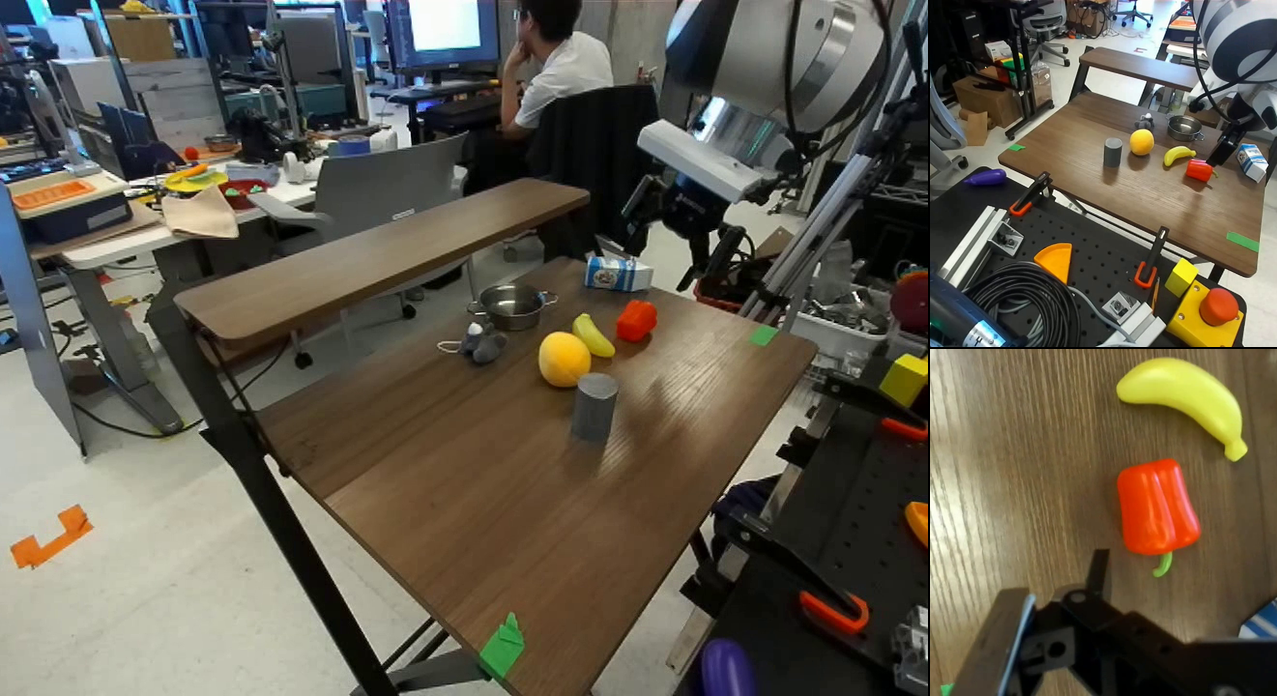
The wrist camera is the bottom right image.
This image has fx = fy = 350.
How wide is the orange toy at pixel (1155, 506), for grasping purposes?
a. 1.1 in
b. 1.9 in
b

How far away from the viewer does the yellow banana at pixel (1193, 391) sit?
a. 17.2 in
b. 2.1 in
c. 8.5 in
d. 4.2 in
c

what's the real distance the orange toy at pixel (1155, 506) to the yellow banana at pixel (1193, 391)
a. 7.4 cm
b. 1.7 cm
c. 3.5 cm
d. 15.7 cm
a

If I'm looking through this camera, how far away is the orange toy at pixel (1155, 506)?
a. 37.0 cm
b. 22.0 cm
b

